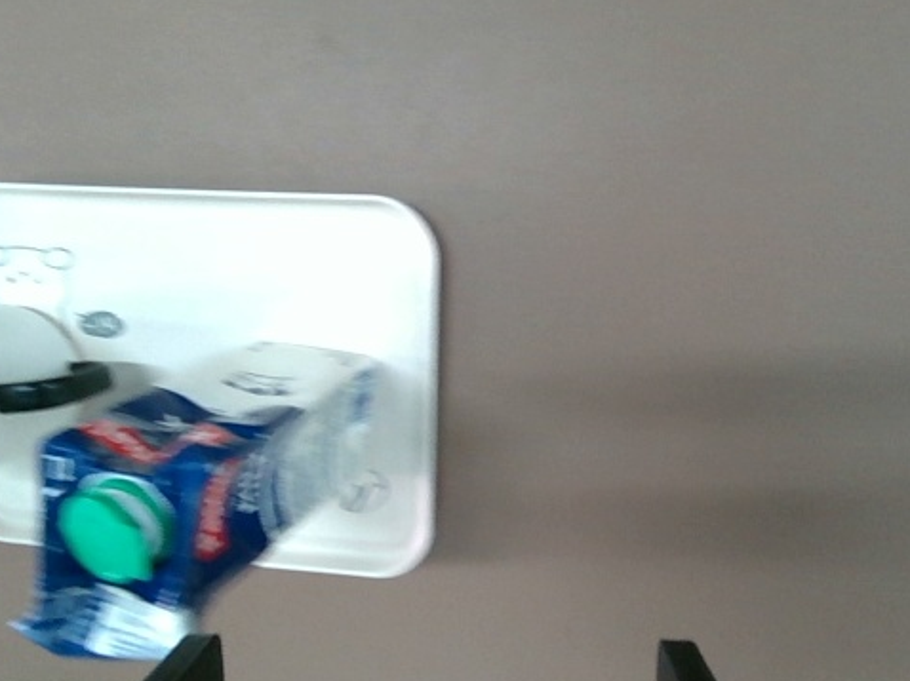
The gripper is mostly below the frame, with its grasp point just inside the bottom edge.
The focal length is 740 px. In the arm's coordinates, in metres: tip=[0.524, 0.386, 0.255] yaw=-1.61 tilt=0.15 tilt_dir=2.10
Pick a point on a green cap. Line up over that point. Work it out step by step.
Green cap: at (117, 522)
Spot straight below the gripper: (531, 406)
Error right in the image ≈ -0.119 m
Error up in the image ≈ 0.004 m
Image right, in the arm's axes = (cos(yaw), sin(yaw)) = (cos(-1.61), sin(-1.61)) = (-0.039, -0.999)
Image up, in the arm's axes = (-sin(yaw), cos(yaw)) = (0.999, -0.039)
Move = error right × image right + error up × image up = -0.119 × (-0.039, -0.999) + 0.004 × (0.999, -0.039) = (0.009, 0.119) m
Target = tip + move = (0.524, 0.386) + (0.009, 0.119) = (0.533, 0.505) m
Distance to move = √(0.009² + 0.119²) = 0.119 m
Lined up before moving (within 0.02 m)? 0.119 ≥ 0.02, so no
